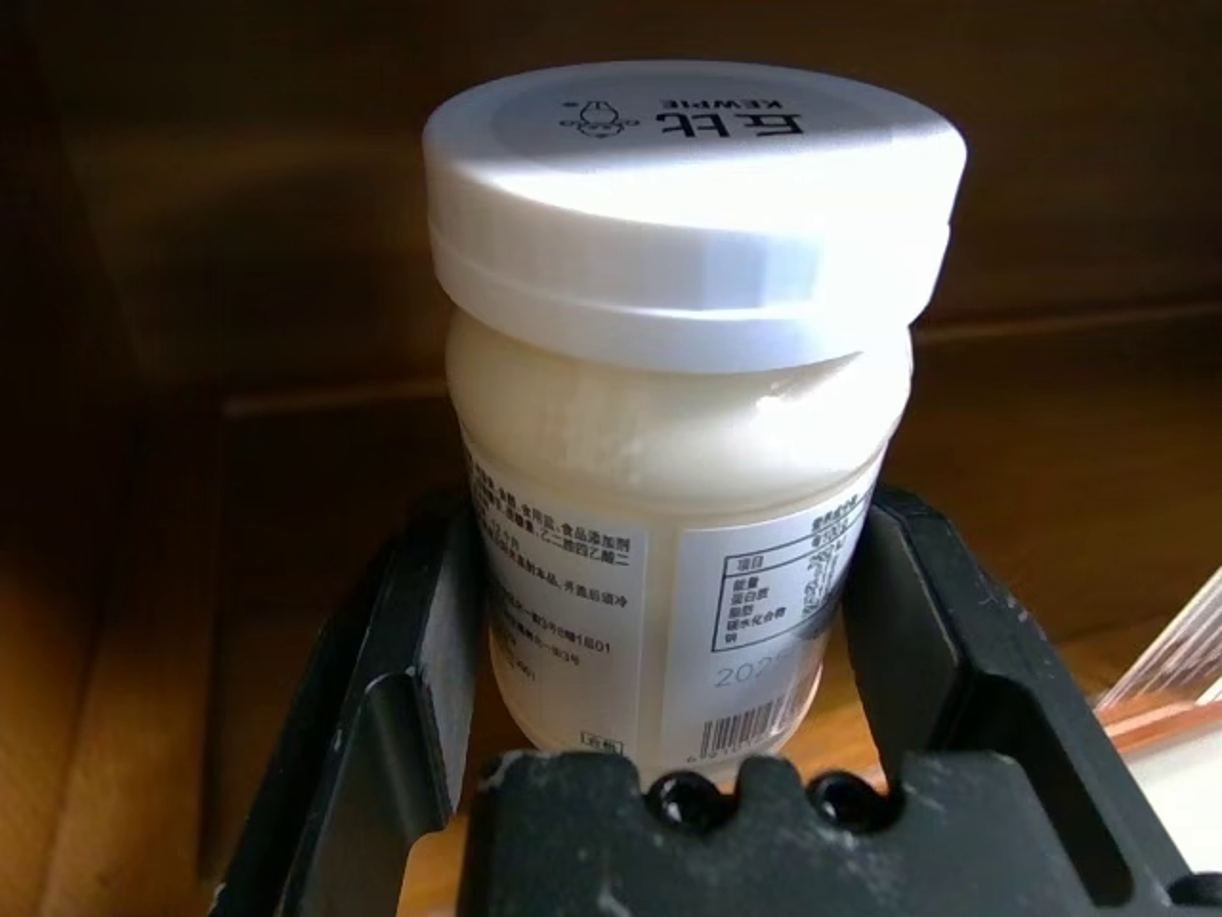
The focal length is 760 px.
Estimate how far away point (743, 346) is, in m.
0.06
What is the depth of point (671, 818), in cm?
6.2
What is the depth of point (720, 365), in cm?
6.3
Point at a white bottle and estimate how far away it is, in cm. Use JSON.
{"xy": [690, 249], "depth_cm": 5.8}
